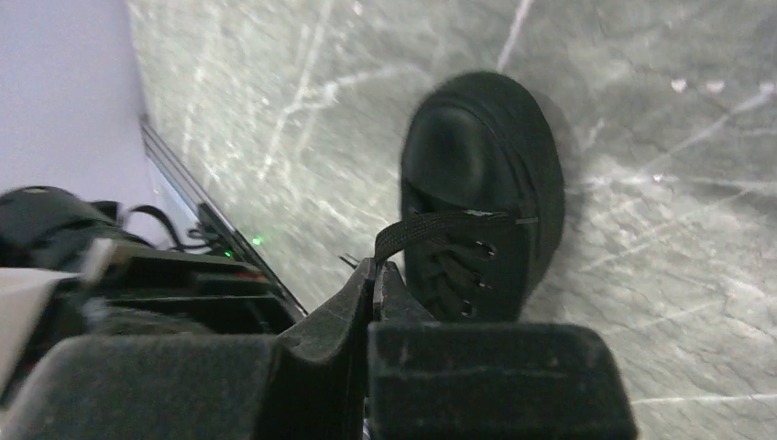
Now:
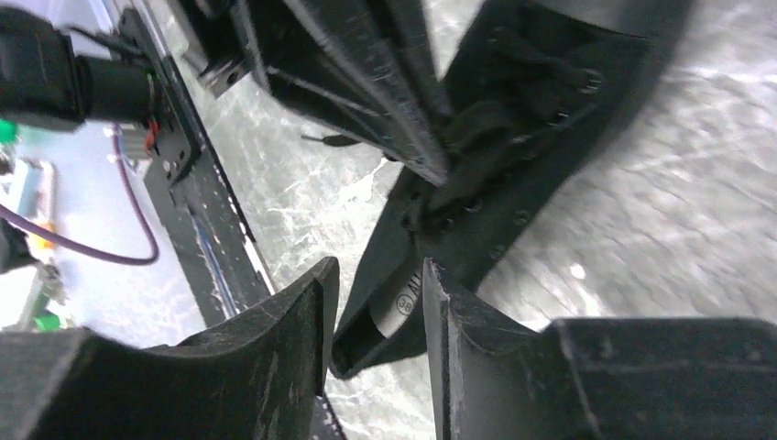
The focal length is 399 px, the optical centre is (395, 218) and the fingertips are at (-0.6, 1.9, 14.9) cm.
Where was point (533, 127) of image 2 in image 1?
[463, 294]
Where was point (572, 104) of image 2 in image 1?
[483, 270]
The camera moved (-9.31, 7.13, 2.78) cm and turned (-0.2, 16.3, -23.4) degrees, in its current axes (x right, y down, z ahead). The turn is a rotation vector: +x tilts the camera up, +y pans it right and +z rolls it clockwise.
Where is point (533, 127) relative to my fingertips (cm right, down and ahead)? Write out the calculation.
Same point in image 1: (463, 294)
Lens distortion: small
With the camera's turn undone = (463, 294) rotated by (0.2, -16.3, 23.4) degrees = (316, 291)
Parallax in x = 316 - 533 = -217 px
Pixels from centre = 316 - 395 = -79 px
Depth = (focal length · move right - pixels from centre · move ahead) / parallax = (399 · (-9.31) - (-79) · 2.78) / (-217) = (-3714.69 - (-219.62)) / (-217) = -3495.07 / (-217) = 16.1 cm
Right of the camera = (x - centre x) · depth / focal length = (533 - 395) · 16.1 / 399 = 5.6 cm
Down from the camera = (y - centre y) · depth / focal length = (127 - 218) · 16.1 / 399 = -3.7 cm
Offset = (right, down, depth) - fingertips = (5.6, -3.7, 16.1) - (-0.6, 1.9, 14.9) = (6.2, -5.6, 1.2) cm
Would the fingertips close on that exact spot? no
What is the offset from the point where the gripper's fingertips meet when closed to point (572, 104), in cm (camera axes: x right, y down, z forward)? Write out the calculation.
Same point in image 1: (483, 270)
Lens distortion: small
With the camera's turn undone = (483, 270) rotated by (0.2, -16.3, 23.4) degrees = (344, 275)
Parallax in x = 344 - 572 = -228 px
Pixels from centre = 344 - 395 = -51 px
Depth = (focal length · move right - pixels from centre · move ahead) / parallax = (399 · (-9.31) - (-51) · 2.78) / (-228) = (-3714.69 - (-141.78)) / (-228) = -3572.91 / (-228) = 15.7 cm
Right of the camera = (x - centre x) · depth / focal length = (572 - 395) · 15.7 / 399 = 7.0 cm
Down from the camera = (y - centre y) · depth / focal length = (104 - 218) · 15.7 / 399 = -4.5 cm
Offset = (right, down, depth) - fingertips = (7.0, -4.5, 15.7) - (-0.6, 1.9, 14.9) = (7.6, -6.4, 0.8) cm
Would the fingertips close on that exact spot? no
